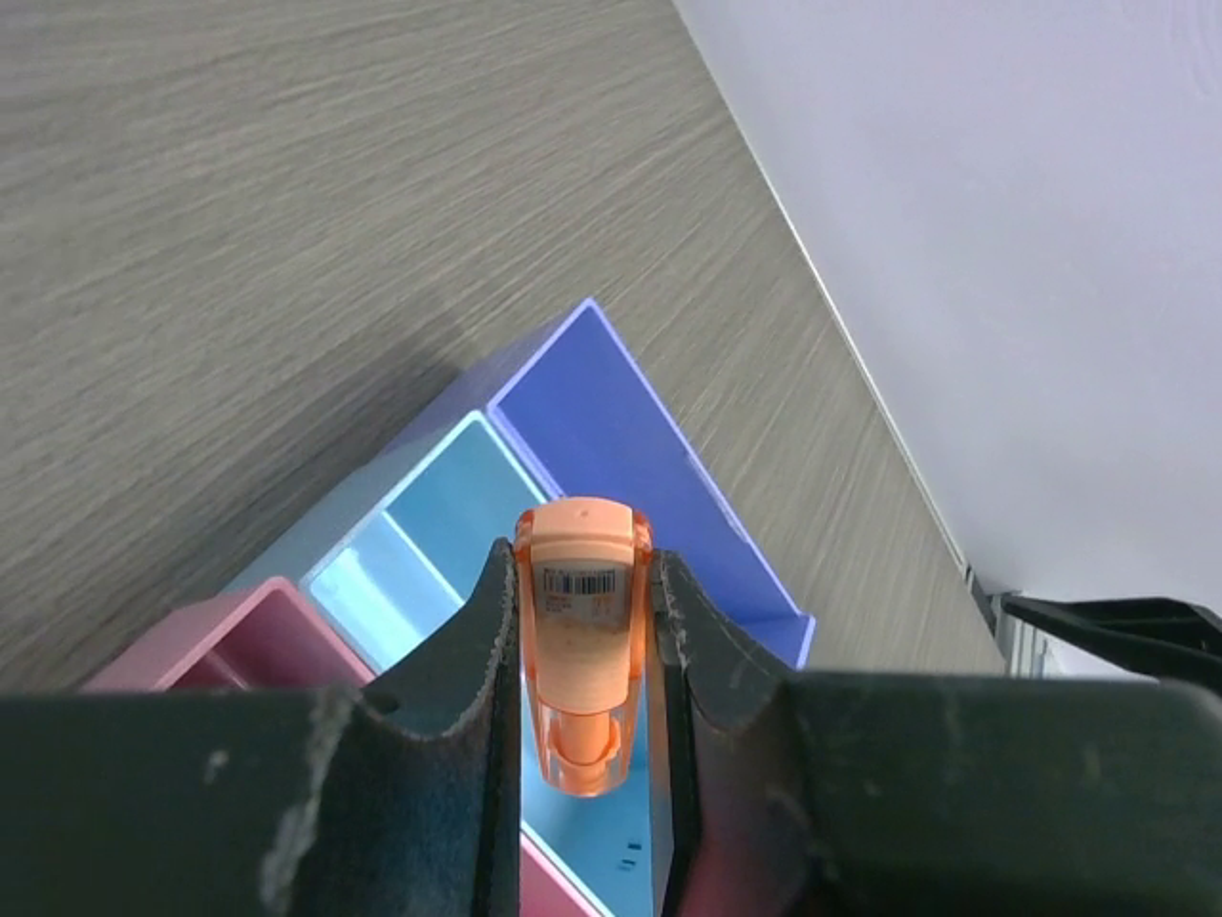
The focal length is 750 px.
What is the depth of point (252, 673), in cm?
18.3
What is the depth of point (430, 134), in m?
0.33
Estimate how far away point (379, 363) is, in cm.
27.9
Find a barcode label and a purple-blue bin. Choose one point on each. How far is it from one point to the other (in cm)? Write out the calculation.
Barcode label: at (558, 581), depth ≈ 13.6 cm
Purple-blue bin: at (566, 396), depth ≈ 29.5 cm
Offset across the image ≈ 4.8 cm
Depth offset = 29.5 - 13.6 = 15.9 cm
Straight-line distance = √(offset across the image² + depth offset²) = √(4.8² + 15.9²) = 16.6 cm
